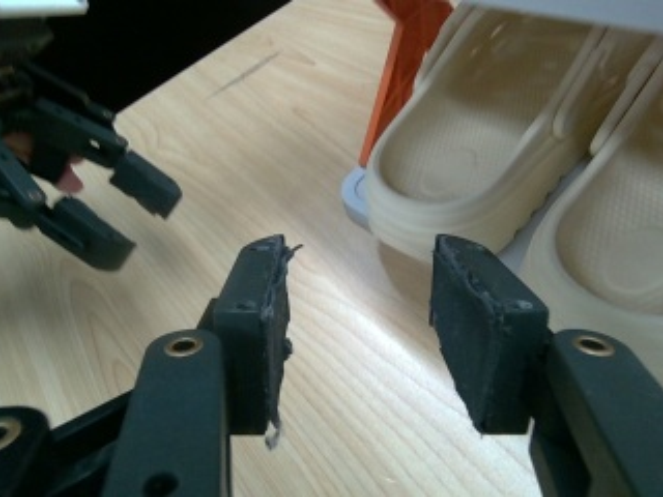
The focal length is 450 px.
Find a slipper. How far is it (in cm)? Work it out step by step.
Pixel: (481, 141)
Edge pixels: (419, 81), (569, 169)
Size in pixels = sqrt((569 - 419)**2 + (169 - 81)**2) = 174 px
Actual size ~ 9.5 cm
Distance = focal length * actual size / size in pixels = 450 * 9.5 / 174 = 24.6 cm
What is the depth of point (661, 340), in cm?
15.8
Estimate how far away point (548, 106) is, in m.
0.22
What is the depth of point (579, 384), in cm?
6.1
